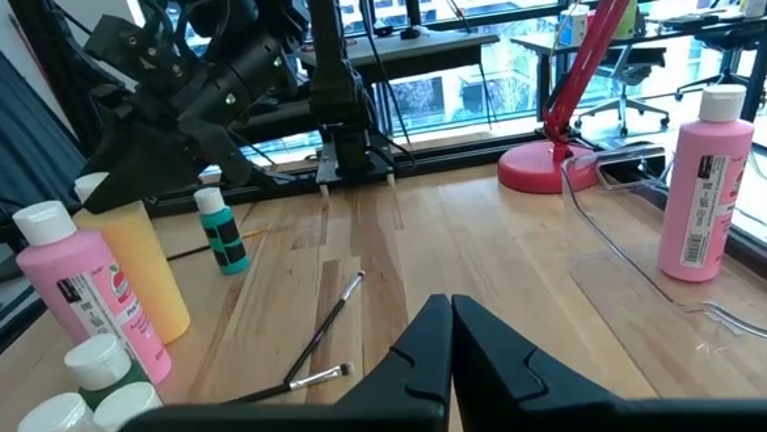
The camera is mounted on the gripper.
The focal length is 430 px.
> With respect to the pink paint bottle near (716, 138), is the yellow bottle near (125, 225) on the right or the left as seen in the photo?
Left.
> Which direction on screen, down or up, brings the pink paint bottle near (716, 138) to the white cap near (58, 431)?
Down.
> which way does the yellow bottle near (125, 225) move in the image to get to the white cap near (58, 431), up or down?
Down.
